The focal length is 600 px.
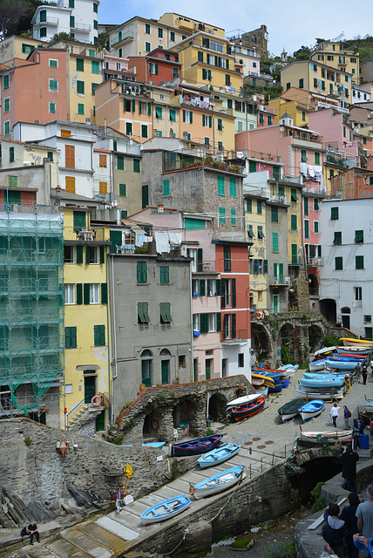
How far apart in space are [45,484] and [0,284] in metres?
11.2

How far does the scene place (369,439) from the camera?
29.6 metres

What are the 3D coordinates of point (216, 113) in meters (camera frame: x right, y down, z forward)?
(3.35, -18.43, 67.25)

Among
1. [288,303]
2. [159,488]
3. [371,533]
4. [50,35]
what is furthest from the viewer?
[50,35]

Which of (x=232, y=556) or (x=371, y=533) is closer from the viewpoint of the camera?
(x=371, y=533)

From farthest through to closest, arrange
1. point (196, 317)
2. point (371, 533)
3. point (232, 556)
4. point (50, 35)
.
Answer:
point (50, 35) > point (196, 317) > point (232, 556) > point (371, 533)

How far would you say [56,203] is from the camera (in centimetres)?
4238

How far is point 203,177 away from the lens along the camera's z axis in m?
48.4

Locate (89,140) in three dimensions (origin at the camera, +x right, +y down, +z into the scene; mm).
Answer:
(-7934, -11279, 49219)

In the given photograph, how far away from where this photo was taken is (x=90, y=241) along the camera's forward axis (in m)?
36.6

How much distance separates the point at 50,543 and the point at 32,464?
474cm

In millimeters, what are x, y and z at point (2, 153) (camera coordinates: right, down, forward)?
(-14993, -10173, 49031)

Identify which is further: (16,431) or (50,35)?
(50,35)

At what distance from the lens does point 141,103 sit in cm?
6138

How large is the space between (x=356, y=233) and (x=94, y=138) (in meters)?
27.1

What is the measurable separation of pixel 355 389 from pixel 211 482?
1789 cm

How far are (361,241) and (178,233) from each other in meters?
24.4

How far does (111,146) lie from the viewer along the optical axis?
54188 mm

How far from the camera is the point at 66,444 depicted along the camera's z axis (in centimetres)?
3272

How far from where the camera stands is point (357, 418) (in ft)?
108

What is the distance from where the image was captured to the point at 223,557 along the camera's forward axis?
27.6 metres

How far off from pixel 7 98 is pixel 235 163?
23653 millimetres
